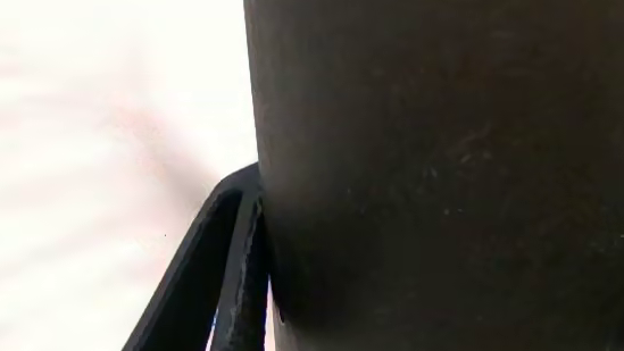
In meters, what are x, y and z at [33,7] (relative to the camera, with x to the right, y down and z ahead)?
(-0.148, -0.089, 0.419)

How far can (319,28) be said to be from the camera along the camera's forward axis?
0.075 m

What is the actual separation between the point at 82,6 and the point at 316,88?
376 mm

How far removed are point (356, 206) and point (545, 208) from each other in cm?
2.1

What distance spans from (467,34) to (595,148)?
18 millimetres

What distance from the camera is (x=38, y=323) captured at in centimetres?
24.6

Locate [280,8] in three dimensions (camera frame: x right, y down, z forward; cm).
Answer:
(-0.3, -1.7, 7.9)

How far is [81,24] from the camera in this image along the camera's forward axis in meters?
0.407

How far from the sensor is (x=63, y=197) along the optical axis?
29.6 cm

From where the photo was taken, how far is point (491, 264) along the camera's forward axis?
8.1 centimetres

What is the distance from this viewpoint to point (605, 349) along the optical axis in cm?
9.5

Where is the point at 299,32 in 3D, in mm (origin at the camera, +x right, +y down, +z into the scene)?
(-1, -15, 78)

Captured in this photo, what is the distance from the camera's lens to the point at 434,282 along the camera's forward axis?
85 mm

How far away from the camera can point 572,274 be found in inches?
3.27

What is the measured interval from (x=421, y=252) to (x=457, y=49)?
25mm

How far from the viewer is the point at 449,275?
0.083 meters
